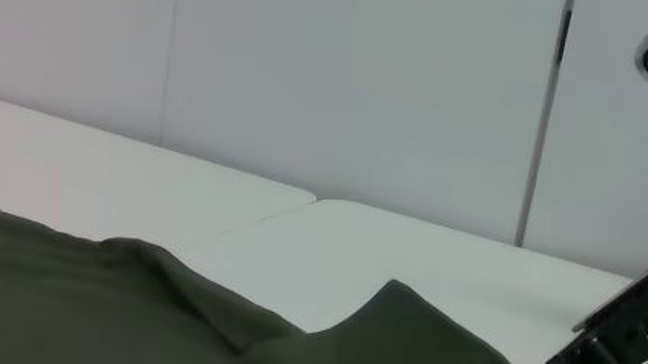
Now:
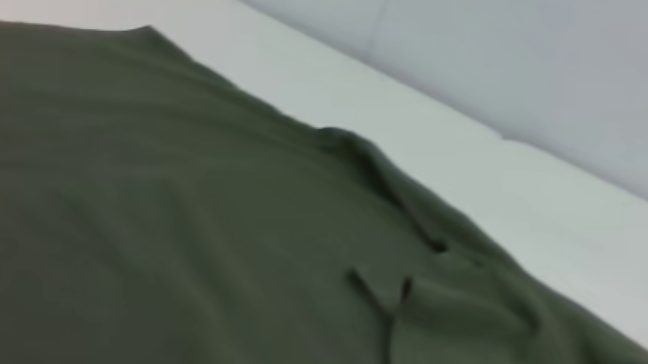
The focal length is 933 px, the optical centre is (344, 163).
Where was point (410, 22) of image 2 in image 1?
[198, 94]
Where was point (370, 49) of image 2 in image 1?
[162, 131]
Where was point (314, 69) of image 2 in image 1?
[97, 167]
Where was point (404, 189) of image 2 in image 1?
[201, 295]
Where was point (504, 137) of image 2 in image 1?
[319, 197]
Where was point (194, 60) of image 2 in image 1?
out of view
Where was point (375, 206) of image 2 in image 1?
[170, 323]
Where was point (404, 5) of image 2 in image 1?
[188, 78]
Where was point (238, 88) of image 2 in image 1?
[0, 210]
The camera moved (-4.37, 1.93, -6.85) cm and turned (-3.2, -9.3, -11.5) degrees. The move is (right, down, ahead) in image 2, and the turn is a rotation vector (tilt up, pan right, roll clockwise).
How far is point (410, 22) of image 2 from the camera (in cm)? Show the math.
In image 1: (198, 94)
Lens distortion: small
With the camera's turn undone = (198, 94) rotated by (3.2, 9.3, 11.5) degrees = (371, 30)
Parallax in x = 371 − 410 = -39 px
Pixels from centre = 371 − 344 = 27 px
Depth = (focal length × move right − pixels from centre × move ahead) ÷ parallax = (933 × (-4.37) − 27 × (-6.85)) ÷ (-39) = (-4077.21 − (-184.95)) ÷ (-39) = -3892.26 ÷ (-39) = 99.8 cm
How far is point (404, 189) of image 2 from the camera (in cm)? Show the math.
In image 1: (201, 295)
Lens distortion: small
With the camera's turn undone = (201, 295) rotated by (3.2, 9.3, 11.5) degrees = (335, 226)
Parallax in x = 335 − 404 = -69 px
Pixels from centre = 335 − 344 = -9 px
Depth = (focal length × move right − pixels from centre × move ahead) ÷ parallax = (933 × (-4.37) − (-9) × (-6.85)) ÷ (-69) = (-4077.21 − 61.65) ÷ (-69) = -4138.86 ÷ (-69) = 60.0 cm
